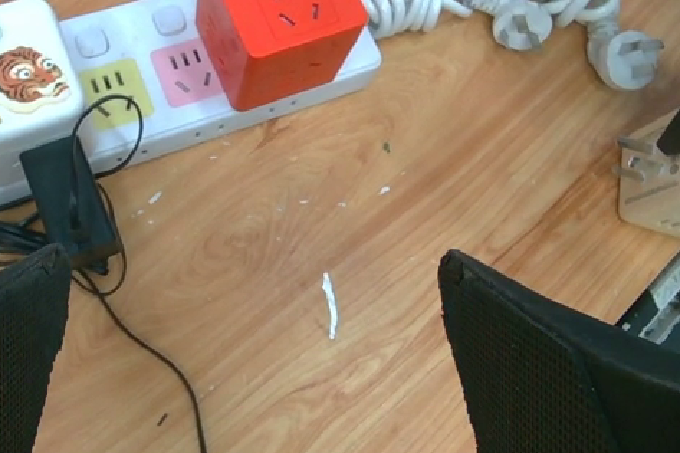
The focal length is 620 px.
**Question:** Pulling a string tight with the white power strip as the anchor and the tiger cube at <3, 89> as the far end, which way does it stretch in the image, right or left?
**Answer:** Left.

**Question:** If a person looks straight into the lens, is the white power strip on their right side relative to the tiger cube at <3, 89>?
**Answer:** No.

